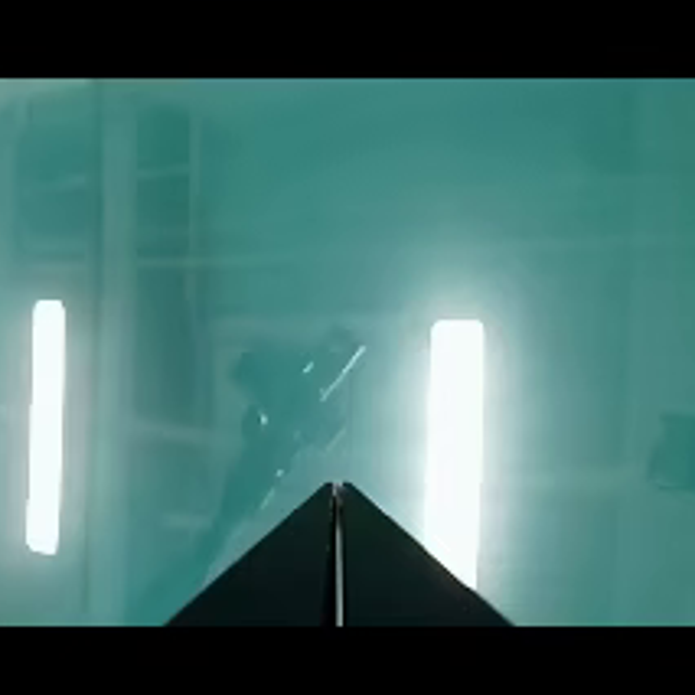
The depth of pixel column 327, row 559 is 5.0 in.
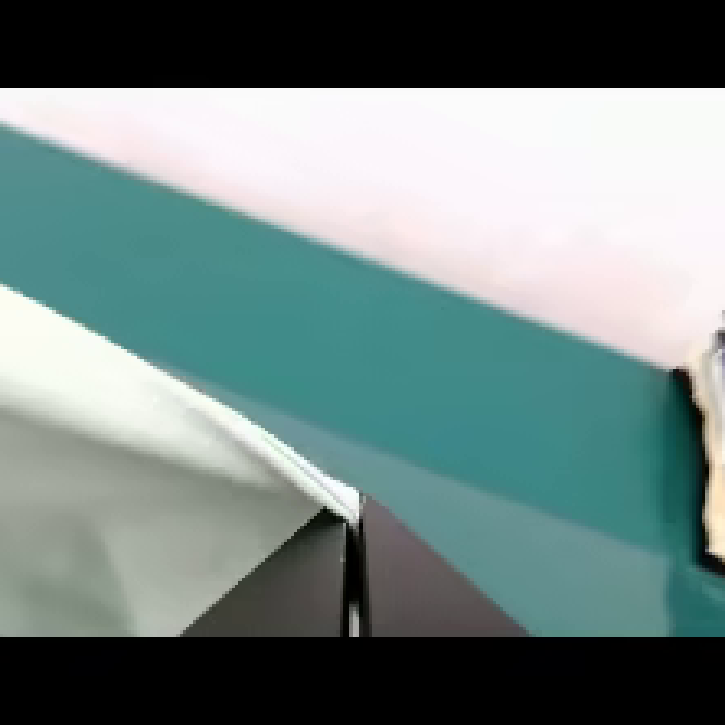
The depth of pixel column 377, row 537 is 5.6 in.
